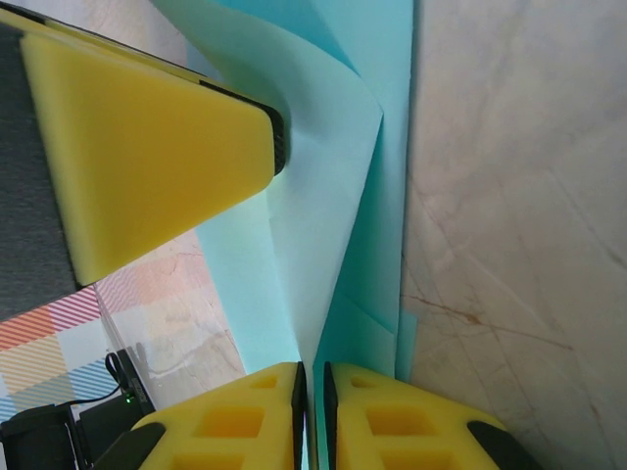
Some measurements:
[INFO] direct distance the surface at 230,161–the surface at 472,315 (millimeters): 49
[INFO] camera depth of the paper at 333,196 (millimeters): 82
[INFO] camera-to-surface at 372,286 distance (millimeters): 79
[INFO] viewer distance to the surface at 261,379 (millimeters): 80
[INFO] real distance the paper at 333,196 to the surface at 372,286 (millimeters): 21
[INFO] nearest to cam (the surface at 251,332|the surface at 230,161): surface at 230,161
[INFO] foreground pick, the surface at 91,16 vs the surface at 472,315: surface at 472,315
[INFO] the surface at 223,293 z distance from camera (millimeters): 148
